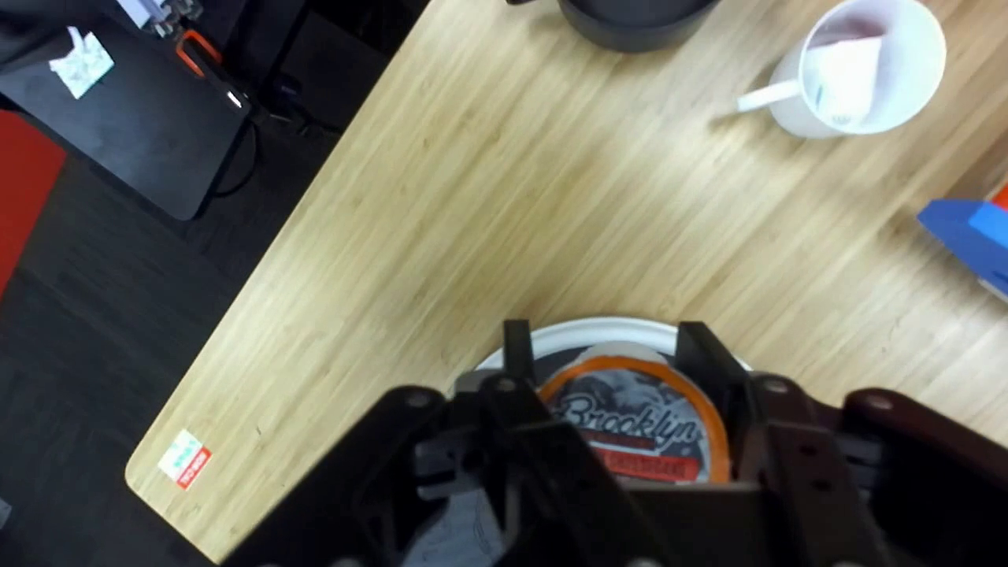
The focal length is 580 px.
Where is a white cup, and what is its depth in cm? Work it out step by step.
Location: (908, 79)
Opposite edges: (807, 34), (897, 125)
Span in pixels = sqrt((897 - 807)^2 + (125 - 34)^2) = 128 px
Real span: about 7.8 cm
Distance = focal length * real span / span in pixels = 580 * 7.8 / 128 = 35.3 cm
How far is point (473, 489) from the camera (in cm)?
12.2
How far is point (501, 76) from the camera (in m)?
0.438
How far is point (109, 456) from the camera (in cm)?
168.5
